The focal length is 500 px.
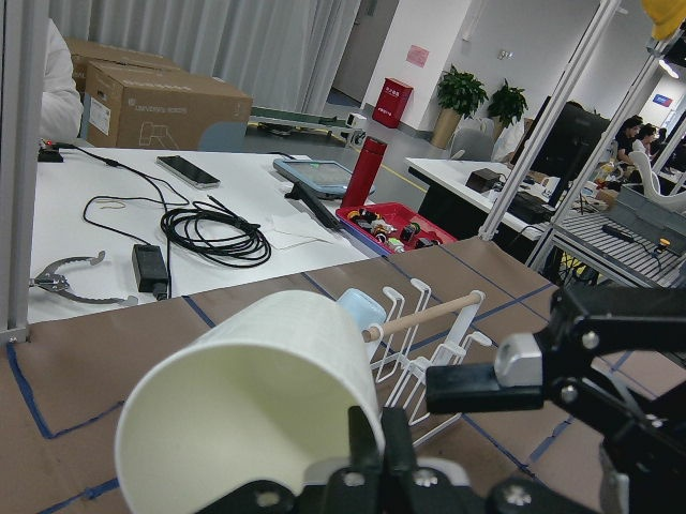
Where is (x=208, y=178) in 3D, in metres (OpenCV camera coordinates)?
(-0.355, -0.209, 1.285)

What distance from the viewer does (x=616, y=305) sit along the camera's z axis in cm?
25.2

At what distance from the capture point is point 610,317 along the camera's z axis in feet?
0.80

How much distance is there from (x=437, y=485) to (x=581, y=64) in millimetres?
1307

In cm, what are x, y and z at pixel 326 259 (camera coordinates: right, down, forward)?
(-4.5, 0.1, 115.3)

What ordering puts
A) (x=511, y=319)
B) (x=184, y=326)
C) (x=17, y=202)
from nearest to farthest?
(x=17, y=202)
(x=184, y=326)
(x=511, y=319)

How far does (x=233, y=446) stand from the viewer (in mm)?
186

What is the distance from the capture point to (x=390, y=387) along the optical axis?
724mm

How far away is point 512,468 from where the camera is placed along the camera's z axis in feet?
2.19

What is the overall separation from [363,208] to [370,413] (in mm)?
1295

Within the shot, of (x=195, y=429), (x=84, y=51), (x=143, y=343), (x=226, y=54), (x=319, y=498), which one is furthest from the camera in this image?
(x=226, y=54)

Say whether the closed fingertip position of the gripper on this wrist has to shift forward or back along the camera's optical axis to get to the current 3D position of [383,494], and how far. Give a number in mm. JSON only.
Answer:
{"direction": "back", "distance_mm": 36}

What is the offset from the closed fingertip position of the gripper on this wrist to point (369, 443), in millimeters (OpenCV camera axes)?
(-6, -8, -27)

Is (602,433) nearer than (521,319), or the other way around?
(602,433)

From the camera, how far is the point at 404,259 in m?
1.12

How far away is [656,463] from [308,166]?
1.43 m

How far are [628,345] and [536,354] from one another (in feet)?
0.14

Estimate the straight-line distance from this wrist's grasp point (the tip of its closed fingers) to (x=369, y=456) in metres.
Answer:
0.04

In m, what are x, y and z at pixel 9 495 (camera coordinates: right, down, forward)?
(-0.288, 0.202, 0.422)

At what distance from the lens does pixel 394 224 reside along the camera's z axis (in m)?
1.45

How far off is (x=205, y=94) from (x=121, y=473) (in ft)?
10.22

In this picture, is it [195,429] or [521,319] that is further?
[521,319]

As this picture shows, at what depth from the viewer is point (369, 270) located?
1015 mm

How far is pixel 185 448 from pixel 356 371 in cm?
6.9

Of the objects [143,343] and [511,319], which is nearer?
[143,343]

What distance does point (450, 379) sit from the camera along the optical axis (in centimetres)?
28.2

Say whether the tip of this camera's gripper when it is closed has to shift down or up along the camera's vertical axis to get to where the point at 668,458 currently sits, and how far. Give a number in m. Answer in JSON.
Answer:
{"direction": "down", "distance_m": 0.029}
